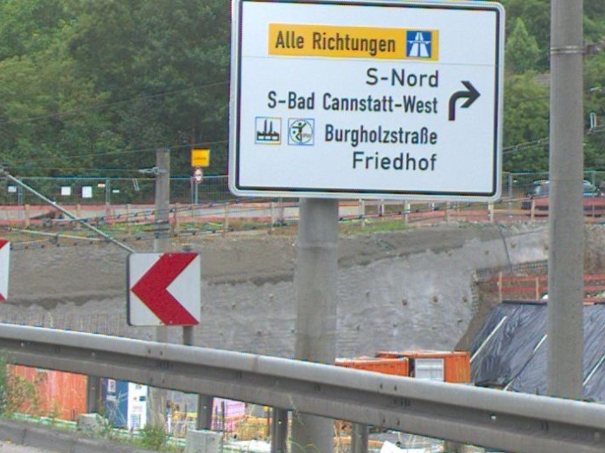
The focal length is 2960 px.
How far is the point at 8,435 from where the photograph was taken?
21123 millimetres

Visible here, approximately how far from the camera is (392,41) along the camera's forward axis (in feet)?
61.1

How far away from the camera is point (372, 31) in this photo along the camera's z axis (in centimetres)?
1859

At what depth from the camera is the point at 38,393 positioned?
22.2m

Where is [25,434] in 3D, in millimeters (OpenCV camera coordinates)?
(-1931, 1446, 20655)

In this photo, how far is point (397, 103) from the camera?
1860 cm

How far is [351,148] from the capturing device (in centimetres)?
1855

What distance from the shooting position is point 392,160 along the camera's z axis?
1861 cm

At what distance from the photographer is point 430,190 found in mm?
18656

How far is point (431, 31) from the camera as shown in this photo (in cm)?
1866
